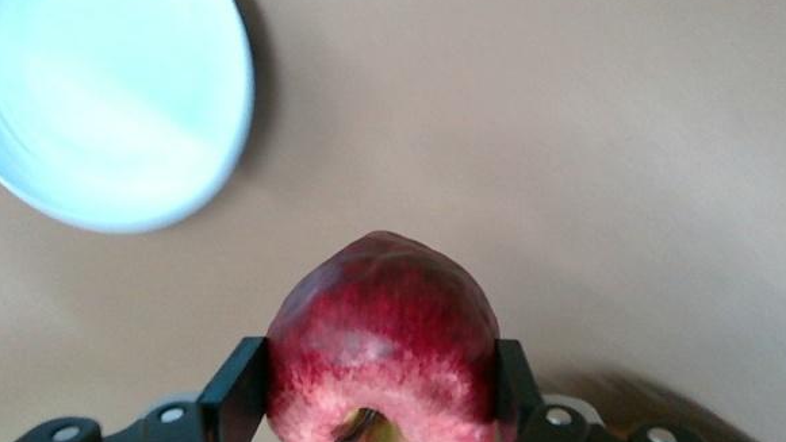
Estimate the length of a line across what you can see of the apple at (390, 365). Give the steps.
Physical span: about 5.9 cm
Edge pixels: (271, 365), (494, 365)
Apparent span = 494 - 271 = 223 px
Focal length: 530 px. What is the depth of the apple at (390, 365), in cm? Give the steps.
Distance from the camera = focal length * physical span / apparent span = 530 * 5.9 / 223 = 14.0 cm
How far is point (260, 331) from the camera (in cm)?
36.7
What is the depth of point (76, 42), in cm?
31.5
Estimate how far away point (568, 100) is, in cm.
30.3
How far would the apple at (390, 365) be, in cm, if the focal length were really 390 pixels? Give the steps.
Distance from the camera = focal length * physical span / apparent span = 390 * 5.9 / 223 = 10.3 cm
